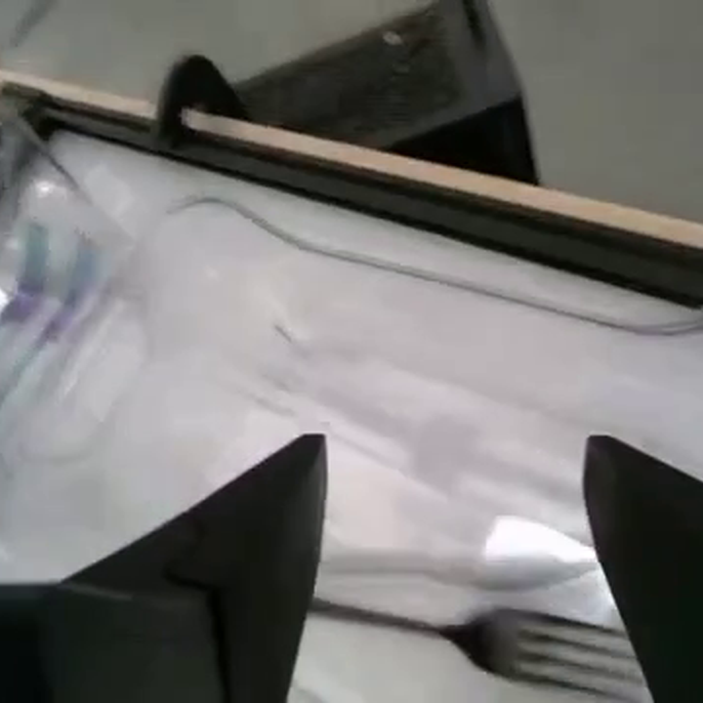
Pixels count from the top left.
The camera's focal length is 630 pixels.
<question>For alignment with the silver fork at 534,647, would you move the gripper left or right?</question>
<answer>right</answer>
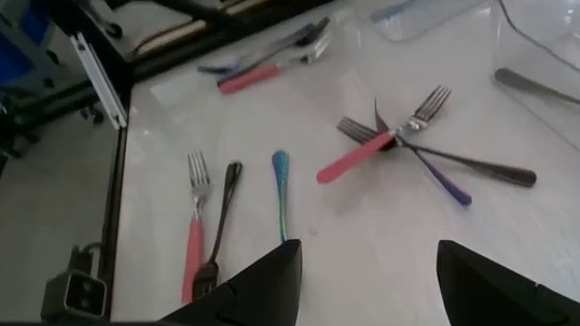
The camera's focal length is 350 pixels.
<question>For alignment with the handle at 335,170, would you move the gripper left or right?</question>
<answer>left</answer>
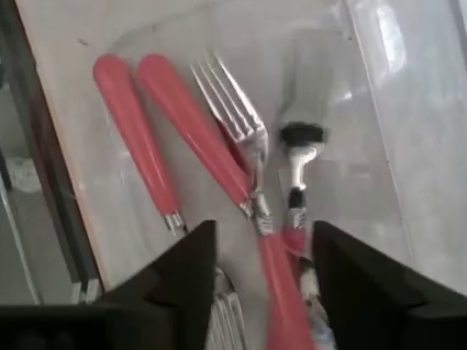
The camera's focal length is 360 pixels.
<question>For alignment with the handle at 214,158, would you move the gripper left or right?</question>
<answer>left</answer>
